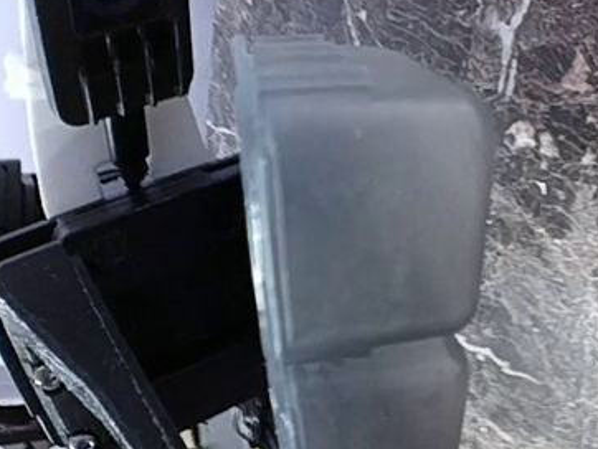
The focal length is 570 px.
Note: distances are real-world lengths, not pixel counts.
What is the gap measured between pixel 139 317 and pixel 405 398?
97 mm

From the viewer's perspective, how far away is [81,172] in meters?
0.157

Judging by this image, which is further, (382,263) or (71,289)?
(71,289)

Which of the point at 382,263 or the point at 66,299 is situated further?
the point at 66,299

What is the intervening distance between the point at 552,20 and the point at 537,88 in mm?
27

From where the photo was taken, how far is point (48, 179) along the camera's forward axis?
0.510 ft

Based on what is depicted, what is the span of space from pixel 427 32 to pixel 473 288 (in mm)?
222

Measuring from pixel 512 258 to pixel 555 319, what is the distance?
0.105ft

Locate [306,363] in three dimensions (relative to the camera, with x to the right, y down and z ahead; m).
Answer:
(0.001, 0.015, 0.061)

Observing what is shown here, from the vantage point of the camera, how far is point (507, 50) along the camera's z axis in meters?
0.207

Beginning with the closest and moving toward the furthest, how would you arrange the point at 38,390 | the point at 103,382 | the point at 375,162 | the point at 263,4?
1. the point at 375,162
2. the point at 103,382
3. the point at 38,390
4. the point at 263,4

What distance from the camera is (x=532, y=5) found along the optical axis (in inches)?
7.53

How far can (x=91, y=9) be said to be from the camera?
0.373 ft

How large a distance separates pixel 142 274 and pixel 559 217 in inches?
5.68

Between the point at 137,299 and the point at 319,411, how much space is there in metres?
0.091

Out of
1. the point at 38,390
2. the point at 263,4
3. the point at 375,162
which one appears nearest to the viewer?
the point at 375,162

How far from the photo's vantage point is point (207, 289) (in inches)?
6.00

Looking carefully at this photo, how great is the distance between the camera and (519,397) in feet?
0.711

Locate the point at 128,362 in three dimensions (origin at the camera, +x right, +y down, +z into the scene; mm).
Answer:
(-33, 26, 102)

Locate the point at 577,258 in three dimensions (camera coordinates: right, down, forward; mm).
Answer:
(99, 12, 184)

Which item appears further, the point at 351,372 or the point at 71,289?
the point at 71,289

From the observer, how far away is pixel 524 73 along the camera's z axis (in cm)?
20.0

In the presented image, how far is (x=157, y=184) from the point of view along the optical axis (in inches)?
6.09
